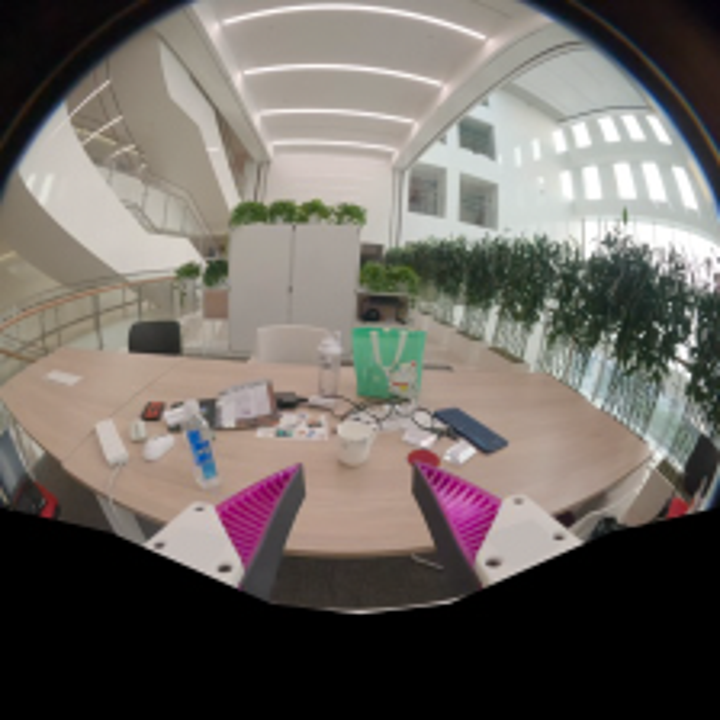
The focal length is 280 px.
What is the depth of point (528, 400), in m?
1.141
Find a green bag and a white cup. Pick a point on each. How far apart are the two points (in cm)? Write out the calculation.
Green bag: pixel (387, 361), depth ≈ 101.7 cm
White cup: pixel (355, 438), depth ≈ 64.0 cm
Offset in the image plane ≈ 20.7 cm
Depth offset = 101.7 − 64.0 = 37.7 cm
Distance = √(offset in the image plane² + depth offset²) = √(20.7² + 37.7²) = 43.0 cm
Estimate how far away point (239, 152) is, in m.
5.921
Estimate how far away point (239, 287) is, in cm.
305.4
